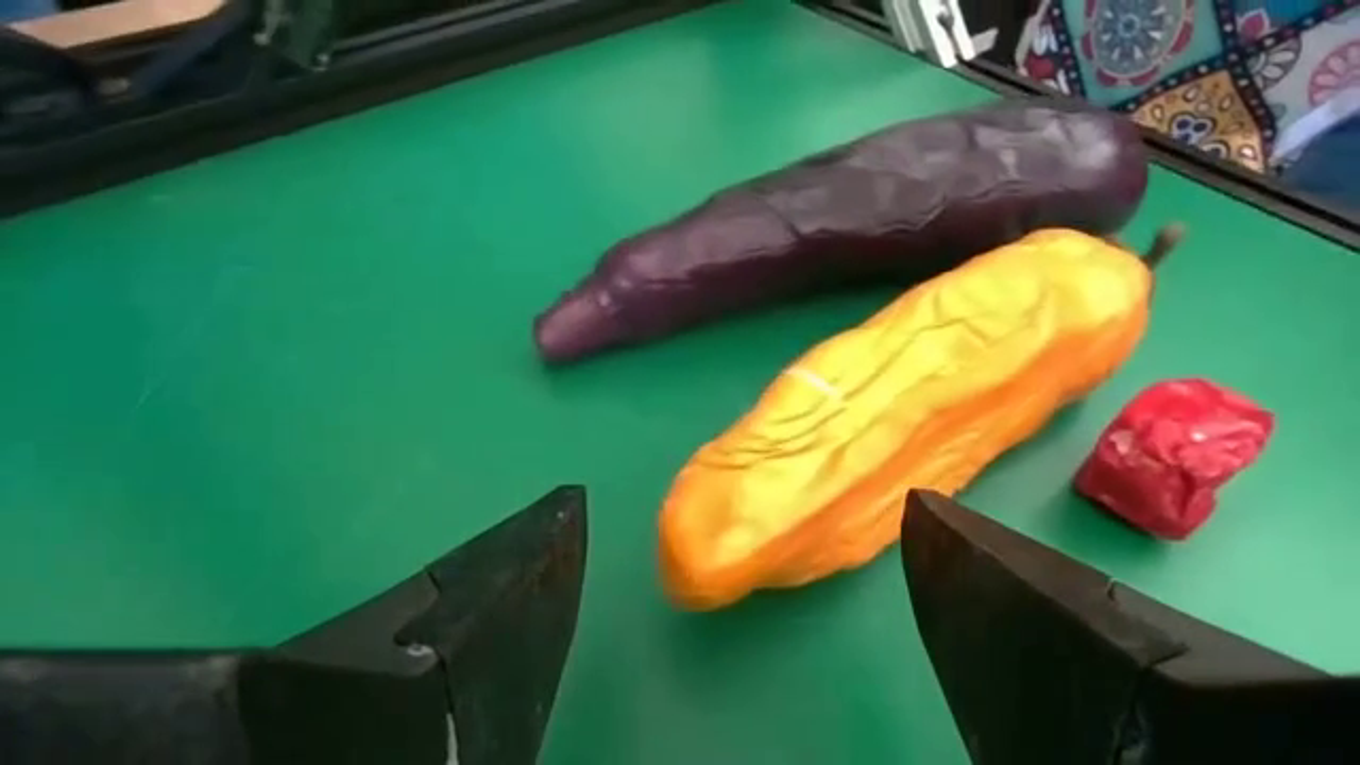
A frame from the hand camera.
If the orange carrot must leave the photo by the nearest side, which way does it travel, left or right?
Right
Taking x to grow rightward, would the offset dx = x_centre - x_object for the orange carrot be positive or negative?
Negative
